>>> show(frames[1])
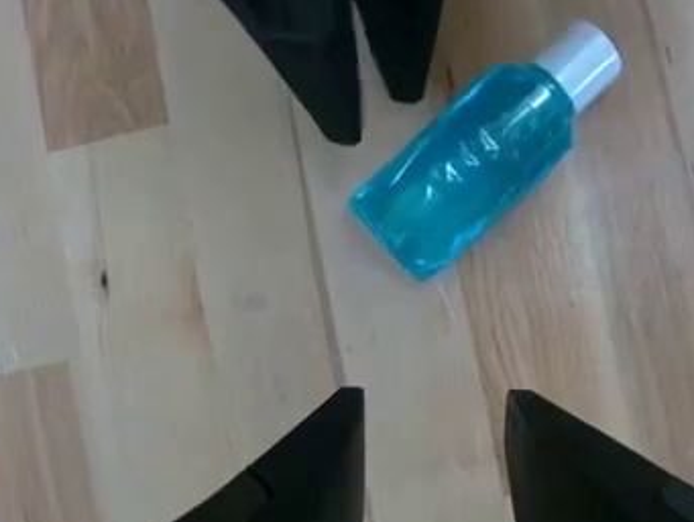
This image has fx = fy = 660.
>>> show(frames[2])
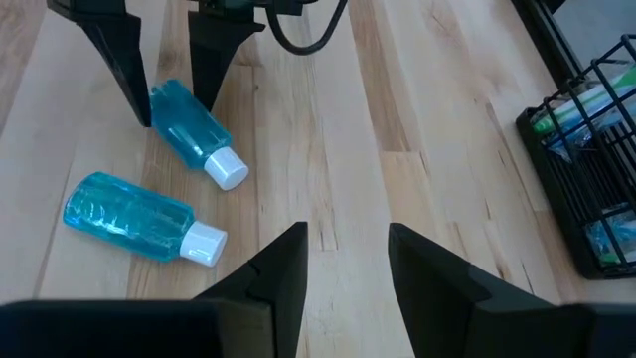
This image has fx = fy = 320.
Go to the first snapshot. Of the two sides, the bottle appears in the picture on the right.
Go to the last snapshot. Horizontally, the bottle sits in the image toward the left.
